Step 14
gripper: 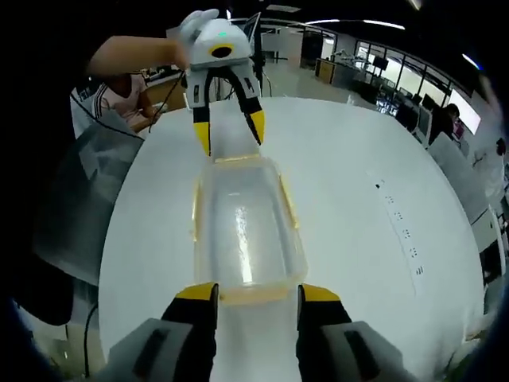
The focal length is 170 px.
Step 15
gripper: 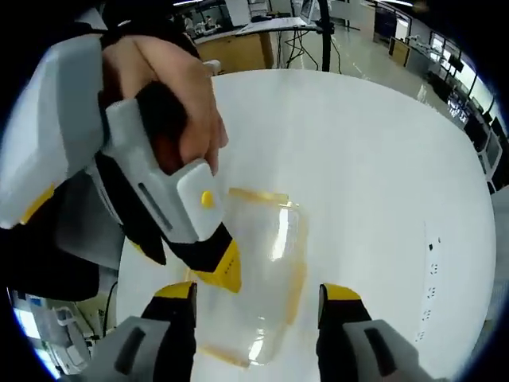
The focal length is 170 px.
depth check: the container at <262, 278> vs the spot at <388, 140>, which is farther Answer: the spot at <388, 140>
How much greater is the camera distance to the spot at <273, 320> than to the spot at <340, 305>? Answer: 11.6 centimeters
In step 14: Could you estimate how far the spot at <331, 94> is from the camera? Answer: 301.0 centimeters
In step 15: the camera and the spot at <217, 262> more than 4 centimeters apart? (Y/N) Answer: Y
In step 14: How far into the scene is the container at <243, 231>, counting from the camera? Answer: 24.9 centimeters
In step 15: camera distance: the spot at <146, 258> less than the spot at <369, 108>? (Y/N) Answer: Y
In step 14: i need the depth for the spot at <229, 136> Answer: 39.7 centimeters
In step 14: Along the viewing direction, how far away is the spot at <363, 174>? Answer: 32.7 centimeters
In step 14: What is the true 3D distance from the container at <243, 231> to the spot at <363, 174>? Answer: 30.2 centimeters
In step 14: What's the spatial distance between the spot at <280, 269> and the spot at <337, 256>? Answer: 9.0 centimeters
